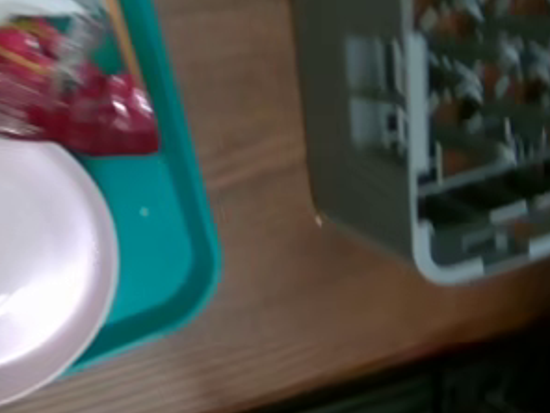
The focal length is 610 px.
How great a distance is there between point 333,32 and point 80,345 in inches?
9.14

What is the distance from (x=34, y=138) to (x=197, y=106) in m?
0.107

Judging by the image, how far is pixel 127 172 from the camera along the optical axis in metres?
0.352

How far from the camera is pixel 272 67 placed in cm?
37.3

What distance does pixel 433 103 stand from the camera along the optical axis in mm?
406

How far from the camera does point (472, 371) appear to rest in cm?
49.5

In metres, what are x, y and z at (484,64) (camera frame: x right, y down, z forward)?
(0.130, -0.091, 0.415)

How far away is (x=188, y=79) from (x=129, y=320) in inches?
6.24

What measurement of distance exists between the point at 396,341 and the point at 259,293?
129 mm

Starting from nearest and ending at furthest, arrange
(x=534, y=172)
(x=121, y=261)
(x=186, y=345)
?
(x=121, y=261)
(x=186, y=345)
(x=534, y=172)

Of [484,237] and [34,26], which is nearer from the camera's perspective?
[34,26]

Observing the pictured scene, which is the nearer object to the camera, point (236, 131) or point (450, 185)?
point (236, 131)

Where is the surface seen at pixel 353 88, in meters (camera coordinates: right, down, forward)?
(0.040, -0.063, 0.333)

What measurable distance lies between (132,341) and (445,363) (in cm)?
25.3

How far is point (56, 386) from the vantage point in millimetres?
384

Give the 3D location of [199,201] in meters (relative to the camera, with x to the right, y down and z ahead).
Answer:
(-0.046, -0.003, 0.362)

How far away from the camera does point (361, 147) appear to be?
345 millimetres

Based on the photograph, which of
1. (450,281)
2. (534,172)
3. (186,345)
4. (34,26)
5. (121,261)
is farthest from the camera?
(534,172)

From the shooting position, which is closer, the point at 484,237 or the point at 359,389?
the point at 484,237

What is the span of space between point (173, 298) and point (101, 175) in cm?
9.7

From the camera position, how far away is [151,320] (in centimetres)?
38.6

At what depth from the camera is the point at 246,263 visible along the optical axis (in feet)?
1.351

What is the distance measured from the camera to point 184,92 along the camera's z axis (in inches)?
13.96
